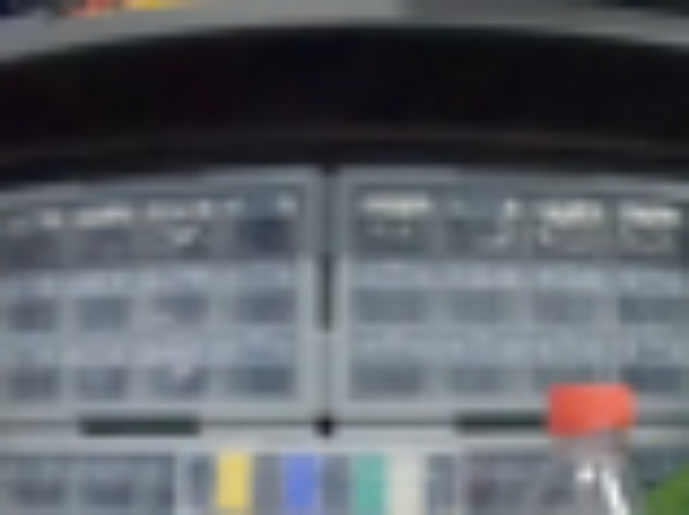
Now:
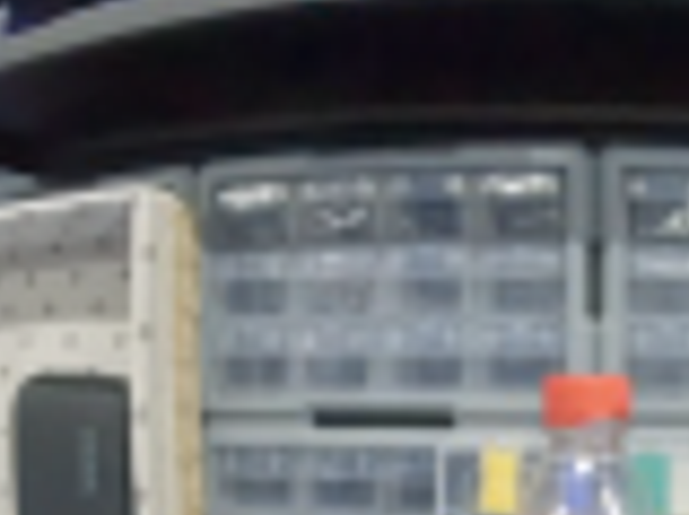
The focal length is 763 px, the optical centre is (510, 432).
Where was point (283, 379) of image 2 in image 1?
[57, 391]
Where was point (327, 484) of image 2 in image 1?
[95, 487]
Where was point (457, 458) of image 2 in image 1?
[197, 461]
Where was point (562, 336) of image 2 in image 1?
[294, 345]
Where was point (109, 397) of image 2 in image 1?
out of view
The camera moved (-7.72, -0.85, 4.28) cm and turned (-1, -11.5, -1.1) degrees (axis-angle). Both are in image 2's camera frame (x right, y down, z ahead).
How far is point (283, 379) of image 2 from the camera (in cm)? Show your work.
Match in image 1: (57, 391)
Lens distortion: too large to triangulate
Estimated depth ~ 52.0 cm
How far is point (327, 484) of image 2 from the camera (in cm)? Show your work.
Match in image 1: (95, 487)
Lens distortion: too large to triangulate
Estimated depth ~ 52.6 cm
